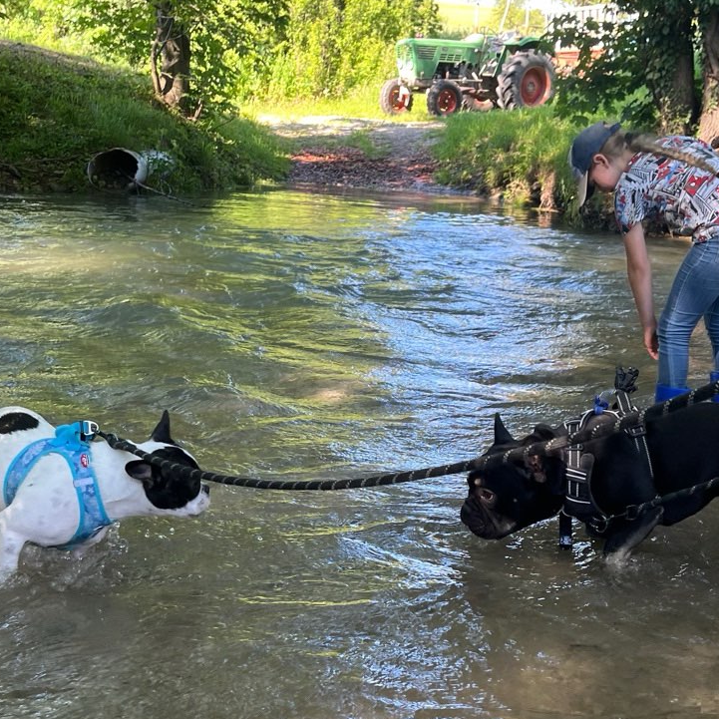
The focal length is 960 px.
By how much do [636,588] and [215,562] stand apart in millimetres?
1795

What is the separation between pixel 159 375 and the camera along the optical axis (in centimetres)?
665

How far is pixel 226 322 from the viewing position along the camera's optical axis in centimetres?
837

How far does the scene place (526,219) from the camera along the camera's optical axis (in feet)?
56.5

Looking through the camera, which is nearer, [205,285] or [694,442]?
[694,442]

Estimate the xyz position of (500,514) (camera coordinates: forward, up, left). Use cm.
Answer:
(410, -67, -61)

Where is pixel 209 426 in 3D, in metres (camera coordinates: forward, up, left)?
(5.77, -0.40, 0.89)

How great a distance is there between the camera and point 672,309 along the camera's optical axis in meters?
5.06

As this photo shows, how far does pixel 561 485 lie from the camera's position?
4.01m

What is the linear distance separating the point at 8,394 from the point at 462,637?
12.3ft

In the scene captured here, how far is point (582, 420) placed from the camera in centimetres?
411

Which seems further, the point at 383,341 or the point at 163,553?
the point at 383,341

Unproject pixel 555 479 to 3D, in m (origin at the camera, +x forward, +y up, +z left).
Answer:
(4.02, -0.51, -0.83)

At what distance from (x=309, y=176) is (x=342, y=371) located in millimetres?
17002

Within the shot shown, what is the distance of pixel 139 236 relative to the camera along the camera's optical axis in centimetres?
1261

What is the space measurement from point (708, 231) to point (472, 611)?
2352 millimetres

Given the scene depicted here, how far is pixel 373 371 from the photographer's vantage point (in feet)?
23.1

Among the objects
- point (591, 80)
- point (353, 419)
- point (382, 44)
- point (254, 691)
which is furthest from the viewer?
point (382, 44)

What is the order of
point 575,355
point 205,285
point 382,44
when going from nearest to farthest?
point 575,355, point 205,285, point 382,44

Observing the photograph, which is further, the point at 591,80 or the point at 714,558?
the point at 591,80

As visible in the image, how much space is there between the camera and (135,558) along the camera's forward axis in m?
4.17

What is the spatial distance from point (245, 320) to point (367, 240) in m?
5.29

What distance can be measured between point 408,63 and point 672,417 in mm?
29338
